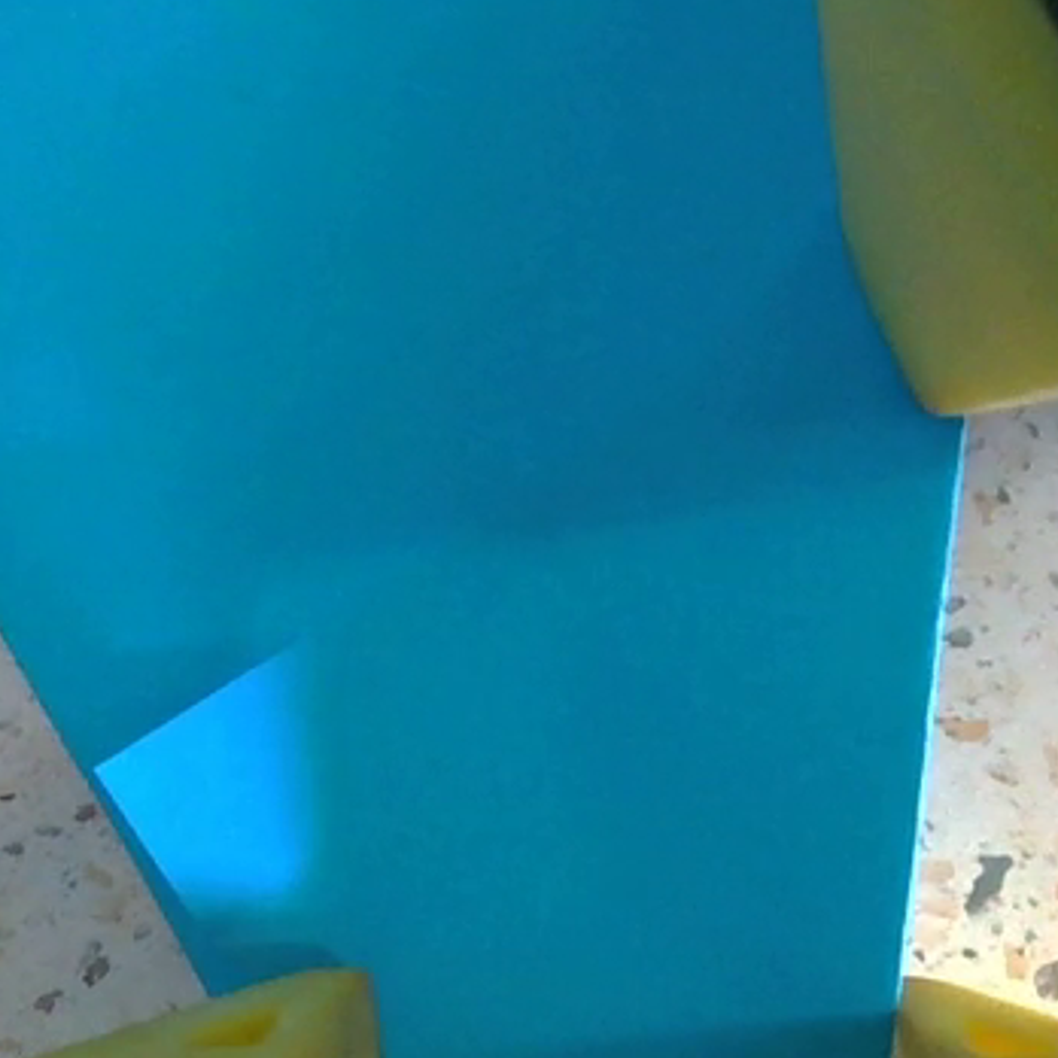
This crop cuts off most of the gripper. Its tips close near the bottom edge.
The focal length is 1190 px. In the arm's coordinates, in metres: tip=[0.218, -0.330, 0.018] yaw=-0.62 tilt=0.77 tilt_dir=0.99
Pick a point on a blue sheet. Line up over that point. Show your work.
Blue sheet: at (326, 275)
Going straight down, the gripper lands at: (614, 1041)
Gap right in the image: about -0.025 m
Gap up in the image: about 0.064 m
Image right, in the arm's axes = (cos(yaw), sin(yaw)) = (cos(-0.62), sin(-0.62)) = (0.814, -0.581)
Image up, in the arm's axes = (-sin(yaw), cos(yaw)) = (0.581, 0.814)
Move = gap right * image right + gap up * image up = -0.025 * (0.814, -0.581) + 0.064 * (0.581, 0.814) = (0.017, 0.067) m
Goal = tip + move = (0.218, -0.330) + (0.017, 0.067) = (0.235, -0.263) m
Distance to move = sqrt(0.017^2 + 0.067^2) = 0.069 m
Already lined up (within 0.02 m)? 0.069 >= 0.02, so no
